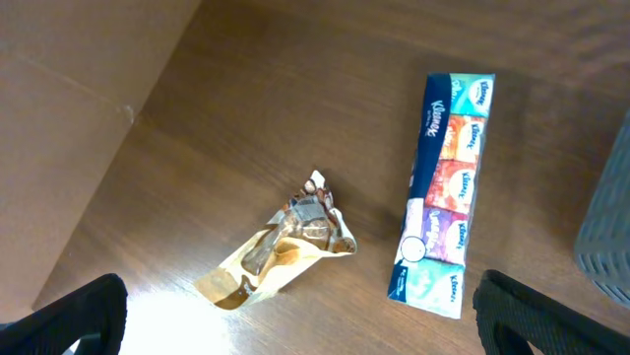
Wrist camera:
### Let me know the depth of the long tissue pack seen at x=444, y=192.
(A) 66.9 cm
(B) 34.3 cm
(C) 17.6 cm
B

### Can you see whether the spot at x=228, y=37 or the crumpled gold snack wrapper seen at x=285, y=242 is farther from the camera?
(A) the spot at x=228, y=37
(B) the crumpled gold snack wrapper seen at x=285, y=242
A

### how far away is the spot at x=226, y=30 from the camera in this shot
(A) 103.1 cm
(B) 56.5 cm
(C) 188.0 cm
B

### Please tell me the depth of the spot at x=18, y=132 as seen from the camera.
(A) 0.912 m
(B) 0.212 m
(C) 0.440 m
C

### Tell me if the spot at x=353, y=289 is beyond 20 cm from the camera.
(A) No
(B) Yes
B

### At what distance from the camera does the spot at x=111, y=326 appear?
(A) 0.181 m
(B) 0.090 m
B

